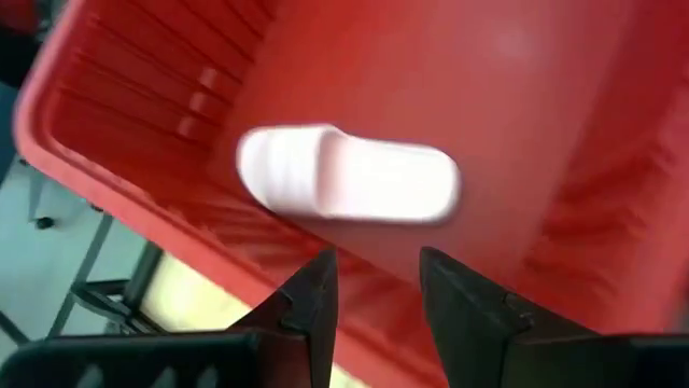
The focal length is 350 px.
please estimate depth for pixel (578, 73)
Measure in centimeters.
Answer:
33.6
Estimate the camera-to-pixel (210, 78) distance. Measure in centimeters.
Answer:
41.7
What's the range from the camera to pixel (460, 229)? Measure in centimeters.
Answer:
34.5
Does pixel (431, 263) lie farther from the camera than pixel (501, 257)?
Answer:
No
